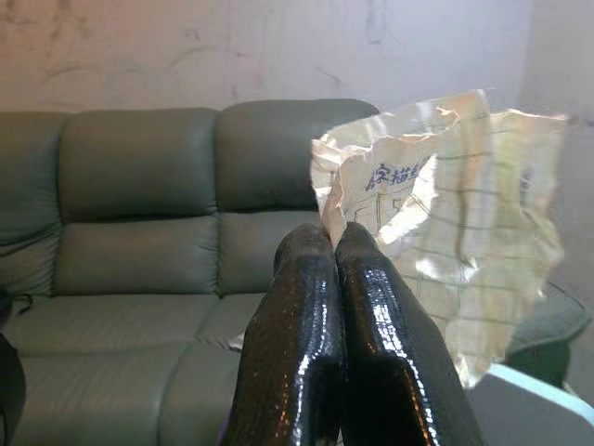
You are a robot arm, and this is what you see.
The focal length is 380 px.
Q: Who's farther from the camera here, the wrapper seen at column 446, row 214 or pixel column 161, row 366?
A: pixel column 161, row 366
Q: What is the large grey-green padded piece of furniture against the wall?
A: A sofa
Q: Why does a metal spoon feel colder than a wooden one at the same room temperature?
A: Metal conducts heat away from your hand faster than wood does.
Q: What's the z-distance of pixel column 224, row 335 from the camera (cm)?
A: 90 cm
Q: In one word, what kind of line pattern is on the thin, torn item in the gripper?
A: Grid
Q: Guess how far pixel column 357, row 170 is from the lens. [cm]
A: 12 cm
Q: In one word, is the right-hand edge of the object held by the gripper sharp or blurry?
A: Blurry
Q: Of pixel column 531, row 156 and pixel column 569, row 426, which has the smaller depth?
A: pixel column 531, row 156
